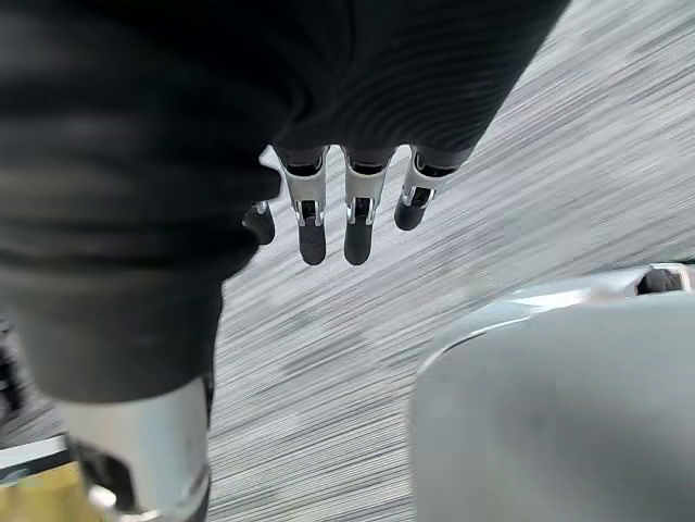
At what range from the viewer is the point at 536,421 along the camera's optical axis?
0.198 meters

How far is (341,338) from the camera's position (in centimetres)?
59.8

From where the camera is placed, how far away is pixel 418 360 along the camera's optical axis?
0.537 m

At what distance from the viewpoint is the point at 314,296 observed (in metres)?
0.630

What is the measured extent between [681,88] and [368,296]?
53.3 centimetres

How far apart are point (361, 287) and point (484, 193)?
25.6 centimetres

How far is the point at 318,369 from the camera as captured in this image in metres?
0.611

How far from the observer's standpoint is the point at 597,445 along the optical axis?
0.578ft

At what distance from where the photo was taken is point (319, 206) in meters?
0.141

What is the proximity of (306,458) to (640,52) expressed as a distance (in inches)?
32.88

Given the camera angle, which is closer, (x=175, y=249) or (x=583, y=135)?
(x=175, y=249)

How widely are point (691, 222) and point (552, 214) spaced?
159mm

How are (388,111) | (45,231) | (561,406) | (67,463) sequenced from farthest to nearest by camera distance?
(67,463), (561,406), (388,111), (45,231)

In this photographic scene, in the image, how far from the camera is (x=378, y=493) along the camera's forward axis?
54.3 centimetres

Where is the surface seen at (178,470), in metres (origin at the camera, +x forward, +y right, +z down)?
(0.060, -0.029, 0.036)

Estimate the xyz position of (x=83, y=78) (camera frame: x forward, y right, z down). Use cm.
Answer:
(3.4, -2.6, -2.0)

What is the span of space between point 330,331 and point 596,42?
2.030 ft

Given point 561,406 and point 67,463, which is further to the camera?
point 67,463

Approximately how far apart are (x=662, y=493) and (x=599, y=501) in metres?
0.028

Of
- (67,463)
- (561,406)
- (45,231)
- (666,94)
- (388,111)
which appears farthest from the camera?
(67,463)

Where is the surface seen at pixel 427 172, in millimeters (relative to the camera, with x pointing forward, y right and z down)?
(109, 30, -33)

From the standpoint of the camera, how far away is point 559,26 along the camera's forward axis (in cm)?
50.6

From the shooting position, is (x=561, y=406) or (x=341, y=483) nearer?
(x=561, y=406)
